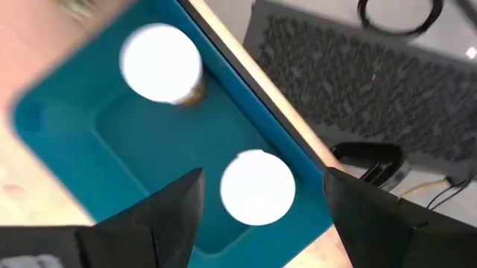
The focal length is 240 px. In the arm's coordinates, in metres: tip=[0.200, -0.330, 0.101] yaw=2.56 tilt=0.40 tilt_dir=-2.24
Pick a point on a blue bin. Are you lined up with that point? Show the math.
Blue bin: at (74, 141)
Spot straight below the gripper: (257, 169)
Offset right in the picture ≈ -0.132 m
Offset up in the picture ≈ 0.016 m
Picture right, in the arm's axes = (cos(yaw), sin(yaw)) = (cos(2.56), sin(2.56)) = (-0.836, 0.549)
Picture up, in the arm's axes = (-sin(yaw), cos(yaw)) = (-0.549, -0.836)
Move = offset right * picture right + offset up * picture up = -0.132 * (-0.836, 0.549) + 0.016 * (-0.549, -0.836) = (0.102, -0.086) m
Goal = tip + move = (0.200, -0.330) + (0.102, -0.086) = (0.302, -0.416) m
Distance to move = sqrt(0.102^2 + (-0.086)^2) = 0.133 m
Lined up (within 0.02 m)? 0.133 >= 0.02, so no
